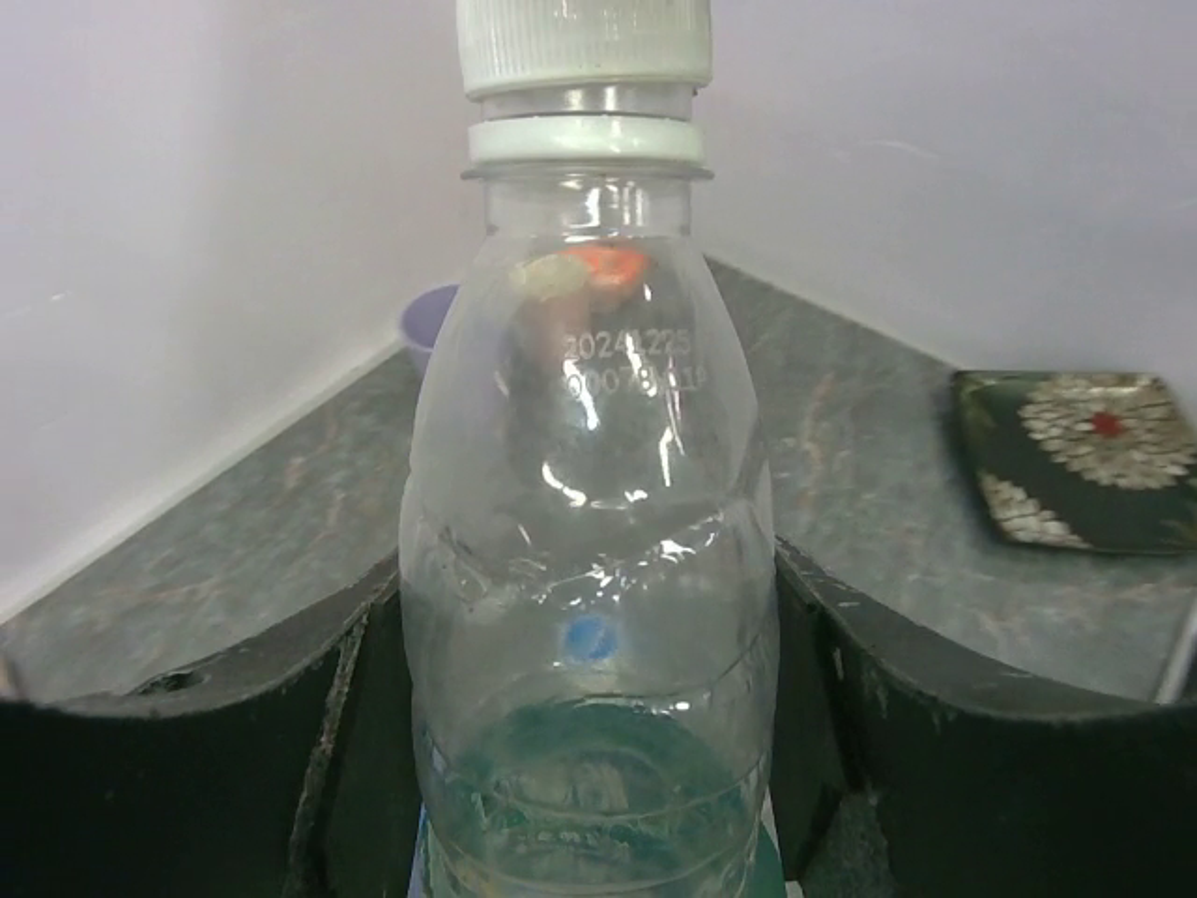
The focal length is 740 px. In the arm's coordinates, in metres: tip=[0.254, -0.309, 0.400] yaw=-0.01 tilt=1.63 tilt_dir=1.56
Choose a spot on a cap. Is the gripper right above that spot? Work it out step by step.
Cap: at (517, 45)
Spot straight below the gripper: (601, 542)
Gap right in the image ≈ -0.005 m
Gap up in the image ≈ 0.000 m
Image right, in the arm's axes = (cos(yaw), sin(yaw)) = (cos(-0.01), sin(-0.01)) = (1.000, -0.010)
Image up, in the arm's axes = (-sin(yaw), cos(yaw)) = (0.010, 1.000)
Move = gap right * image right + gap up * image up = -0.005 * (1.000, -0.010) + 0.000 * (0.010, 1.000) = (-0.005, 0.000) m
Goal = tip + move = (0.254, -0.309) + (-0.005, 0.000) = (0.249, -0.309) m
Distance to move = sqrt((-0.005)^2 + 0.000^2) = 0.005 m
Lined up (within 0.02 m)? 0.005 < 0.02, so yes
